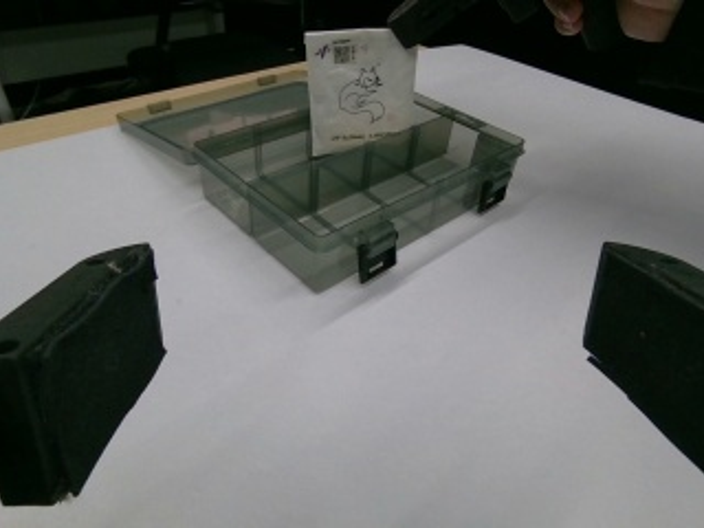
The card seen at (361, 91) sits 33.7 cm from the camera.
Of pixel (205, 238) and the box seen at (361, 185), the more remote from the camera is the box seen at (361, 185).
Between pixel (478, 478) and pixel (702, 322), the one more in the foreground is pixel (702, 322).
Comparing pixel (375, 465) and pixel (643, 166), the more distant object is pixel (643, 166).
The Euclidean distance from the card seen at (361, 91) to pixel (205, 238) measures 15.0 cm.
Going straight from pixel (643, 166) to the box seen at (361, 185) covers 26.7 cm.
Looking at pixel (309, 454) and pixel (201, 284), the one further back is pixel (201, 284).
